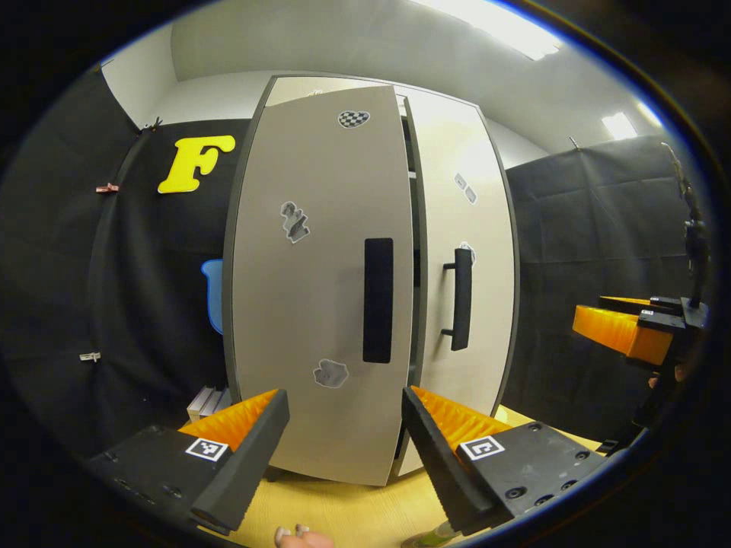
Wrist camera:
pixel [228, 183] z-depth (centimetres) ... 74.2
depth difference (pixel [529, 152] farther than pixel [344, 104]) (centimetres) ... 122.2
range pixel [529, 152] to pixel [195, 366] (centimetres) ... 278.1
closer to camera (pixel [261, 157] vs pixel [195, 366]) ... pixel [261, 157]
pixel [219, 172] observed depth (centimetres) ... 72.6
pixel [218, 335] camera depth (centimetres) ... 71.9
